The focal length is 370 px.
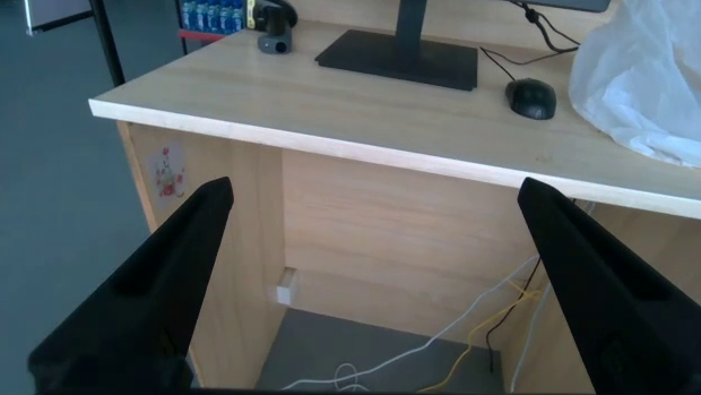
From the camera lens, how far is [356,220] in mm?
1045

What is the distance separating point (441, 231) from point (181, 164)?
70.1 cm

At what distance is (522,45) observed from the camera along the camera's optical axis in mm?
725

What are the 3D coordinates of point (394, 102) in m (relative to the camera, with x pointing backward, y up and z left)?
(-0.455, 0.115, -0.053)

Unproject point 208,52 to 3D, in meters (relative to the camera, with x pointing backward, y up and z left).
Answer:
(-0.550, 0.212, 0.208)

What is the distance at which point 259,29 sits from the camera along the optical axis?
0.650 metres

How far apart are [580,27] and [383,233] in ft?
2.120

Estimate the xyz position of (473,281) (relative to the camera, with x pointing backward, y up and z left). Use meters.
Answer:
(-1.104, -0.249, -0.364)

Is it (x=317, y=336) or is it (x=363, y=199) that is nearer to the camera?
(x=363, y=199)

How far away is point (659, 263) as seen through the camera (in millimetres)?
638

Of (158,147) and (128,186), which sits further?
(128,186)

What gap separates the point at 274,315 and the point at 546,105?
39.55 inches

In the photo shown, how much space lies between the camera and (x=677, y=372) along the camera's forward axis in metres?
0.067

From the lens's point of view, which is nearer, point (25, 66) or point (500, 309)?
point (500, 309)

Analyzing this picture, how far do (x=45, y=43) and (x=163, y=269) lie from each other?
3635 mm

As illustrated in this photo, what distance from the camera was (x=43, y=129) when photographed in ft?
6.674

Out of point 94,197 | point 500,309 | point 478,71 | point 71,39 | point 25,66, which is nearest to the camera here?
point 478,71

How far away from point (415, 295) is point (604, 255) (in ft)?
3.739

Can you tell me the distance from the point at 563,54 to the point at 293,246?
0.836 metres

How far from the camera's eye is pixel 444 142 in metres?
0.383

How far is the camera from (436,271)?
110.6 cm

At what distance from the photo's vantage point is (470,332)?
119.1cm

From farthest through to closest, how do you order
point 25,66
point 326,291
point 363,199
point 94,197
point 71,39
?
point 71,39
point 25,66
point 94,197
point 326,291
point 363,199
